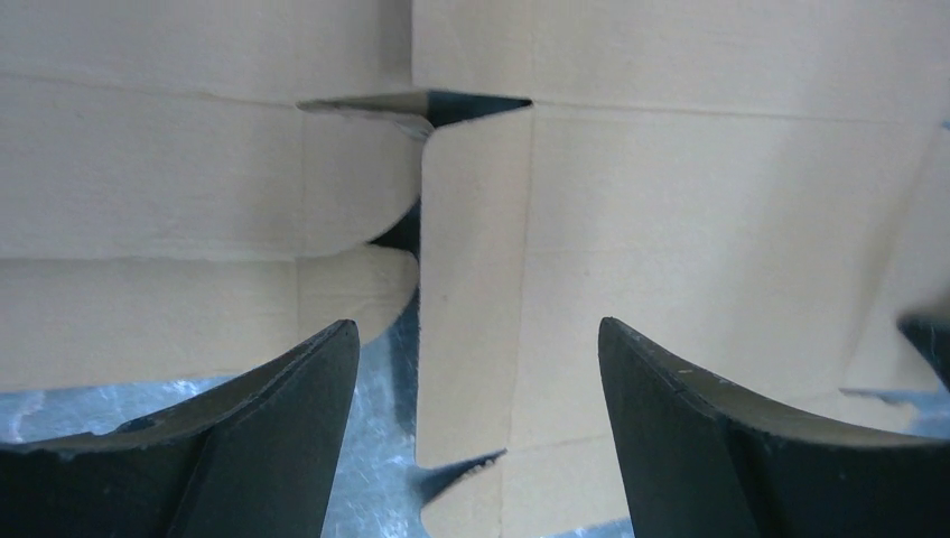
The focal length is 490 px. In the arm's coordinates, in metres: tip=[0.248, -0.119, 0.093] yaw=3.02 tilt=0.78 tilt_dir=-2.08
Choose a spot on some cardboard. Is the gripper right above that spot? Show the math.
Cardboard: pixel (110, 319)
Going straight down, the gripper lands at: (423, 288)
Offset right in the image ≈ -0.118 m
Offset up in the image ≈ -0.004 m
Image right, in the arm's axes = (cos(yaw), sin(yaw)) = (cos(3.02), sin(3.02)) = (-0.993, 0.121)
Image up, in the arm's axes = (-sin(yaw), cos(yaw)) = (-0.121, -0.993)
Move = offset right · image right + offset up · image up = -0.118 · (-0.993, 0.121) + (-0.004) · (-0.121, -0.993) = (0.118, -0.010) m
Target = tip + move = (0.248, -0.119) + (0.118, -0.010) = (0.366, -0.129) m
Distance to move = √(0.118² + (-0.010)²) = 0.118 m
Lined up (within 0.02 m)? 0.118 ≥ 0.02, so no
